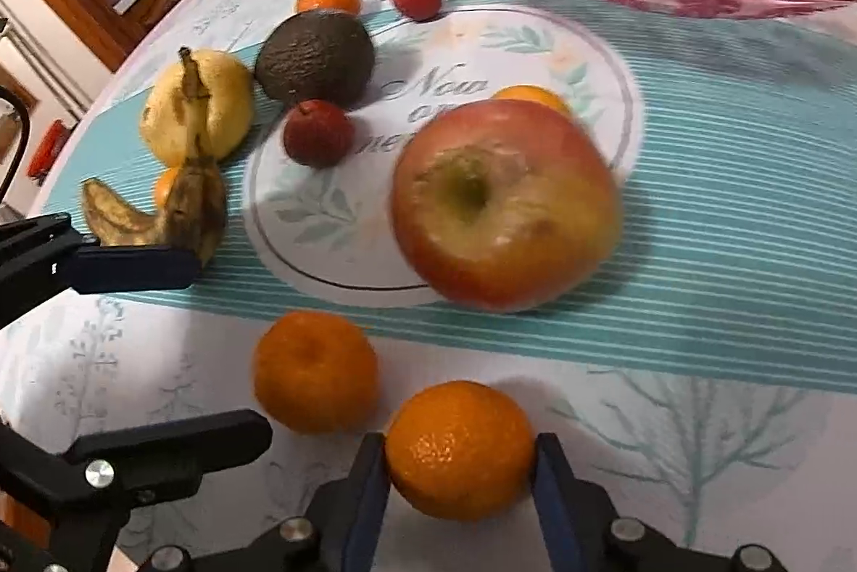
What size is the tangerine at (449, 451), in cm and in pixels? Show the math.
Real span ~ 3.8 cm
Edge pixels: (385, 451), (534, 451)
Span in pixels = 534 - 385 = 149 px
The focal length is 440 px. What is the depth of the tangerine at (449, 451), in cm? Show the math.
Distance = focal length * real span / span in pixels = 440 * 3.8 / 149 = 11.2 cm
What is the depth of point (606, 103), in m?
0.171
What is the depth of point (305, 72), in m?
0.177
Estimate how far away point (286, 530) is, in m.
0.076
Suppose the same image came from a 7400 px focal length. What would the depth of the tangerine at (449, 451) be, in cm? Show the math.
Distance = focal length * real span / span in pixels = 7400 * 3.8 / 149 = 188.7 cm
